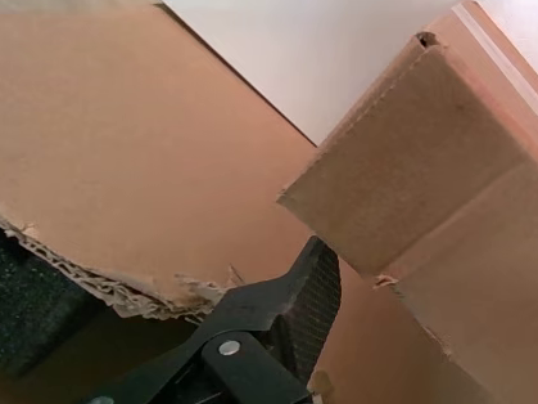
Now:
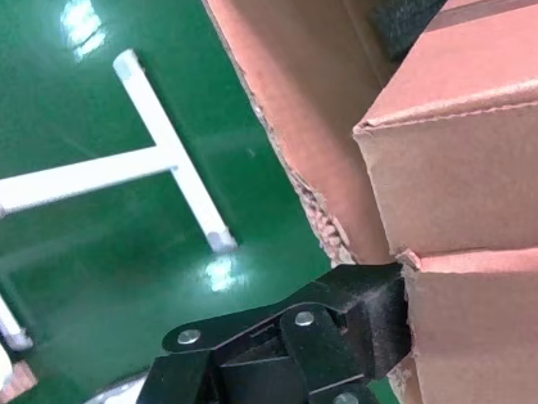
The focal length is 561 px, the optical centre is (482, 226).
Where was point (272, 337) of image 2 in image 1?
on the gripper
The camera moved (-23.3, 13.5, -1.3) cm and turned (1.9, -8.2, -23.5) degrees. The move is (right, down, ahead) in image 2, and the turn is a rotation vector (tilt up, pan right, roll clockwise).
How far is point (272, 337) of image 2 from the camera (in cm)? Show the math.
Match in image 1: it moves with the camera, so can't triangulate
Depth ≈ 11.9 cm
